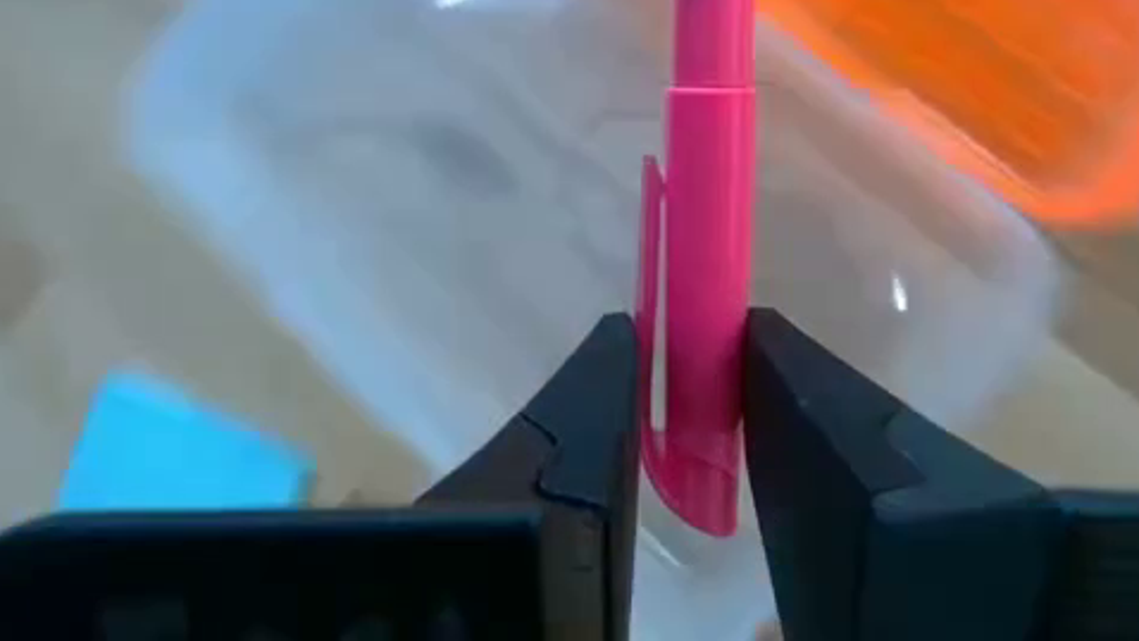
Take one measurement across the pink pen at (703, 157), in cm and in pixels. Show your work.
Actual span: about 1.1 cm
Opposite edges: (665, 156), (753, 160)
Span in the image = sqrt((753 - 665)^2 + (160 - 156)^2) = 88 px
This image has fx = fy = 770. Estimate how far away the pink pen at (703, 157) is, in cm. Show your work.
Distance from the camera = focal length * actual span / span in the image = 770 * 1.1 / 88 = 9.6 cm
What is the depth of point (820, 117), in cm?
20.9
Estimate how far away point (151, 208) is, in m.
0.242
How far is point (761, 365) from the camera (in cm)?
8.8
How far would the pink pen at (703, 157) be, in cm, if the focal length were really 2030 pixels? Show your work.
Distance from the camera = focal length * actual span / span in the image = 2030 * 1.1 / 88 = 25.4 cm
